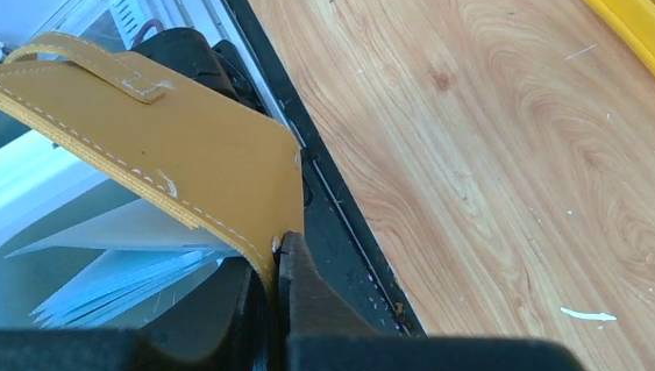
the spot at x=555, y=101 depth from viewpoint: 392mm
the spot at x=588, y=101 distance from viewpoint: 383mm
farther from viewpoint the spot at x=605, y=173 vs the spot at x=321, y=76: the spot at x=321, y=76
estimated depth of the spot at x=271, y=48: 509mm
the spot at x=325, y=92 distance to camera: 467mm
